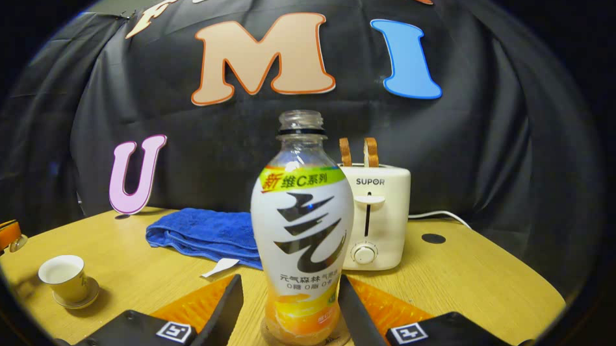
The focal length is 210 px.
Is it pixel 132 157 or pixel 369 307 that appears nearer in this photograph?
pixel 369 307

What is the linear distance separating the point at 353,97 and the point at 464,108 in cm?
32.9

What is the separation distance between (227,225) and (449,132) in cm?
59.5

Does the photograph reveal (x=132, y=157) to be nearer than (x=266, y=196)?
No

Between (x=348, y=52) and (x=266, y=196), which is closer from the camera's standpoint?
(x=266, y=196)

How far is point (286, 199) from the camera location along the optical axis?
97mm

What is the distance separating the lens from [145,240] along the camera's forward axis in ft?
1.080

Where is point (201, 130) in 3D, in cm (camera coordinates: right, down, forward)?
(-27.0, -13.1, 47.6)

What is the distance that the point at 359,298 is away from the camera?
102 millimetres

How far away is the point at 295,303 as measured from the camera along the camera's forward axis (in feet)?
0.350

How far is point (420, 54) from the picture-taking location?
0.436 metres

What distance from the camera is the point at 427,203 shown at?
19.37 inches

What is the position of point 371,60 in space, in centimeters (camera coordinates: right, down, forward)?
(16.2, -32.7, 44.2)

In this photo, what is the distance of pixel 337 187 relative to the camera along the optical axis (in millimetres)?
105

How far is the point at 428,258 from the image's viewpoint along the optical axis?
29.5 cm

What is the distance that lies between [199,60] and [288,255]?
0.583m

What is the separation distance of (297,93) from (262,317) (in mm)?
475
